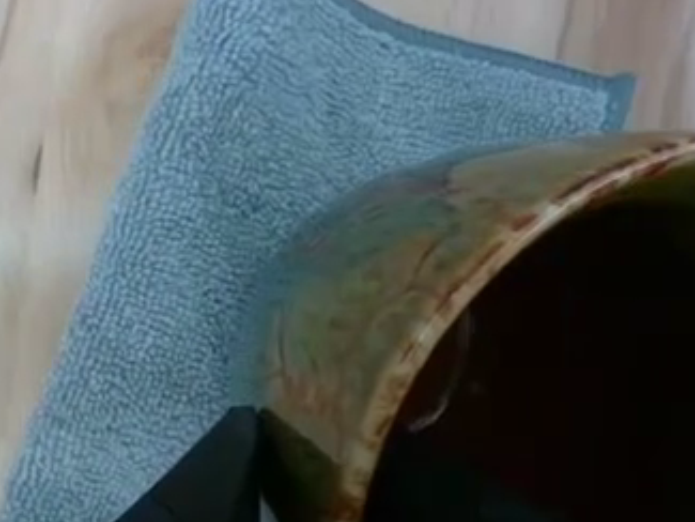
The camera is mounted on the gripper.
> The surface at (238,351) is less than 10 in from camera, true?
yes
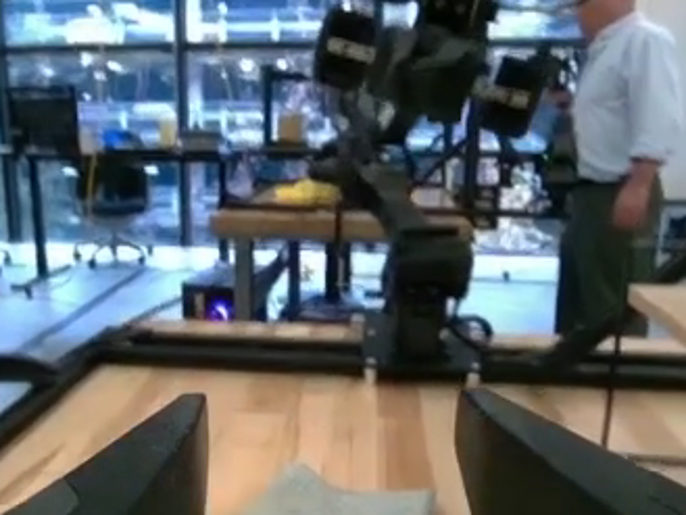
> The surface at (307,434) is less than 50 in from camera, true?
yes
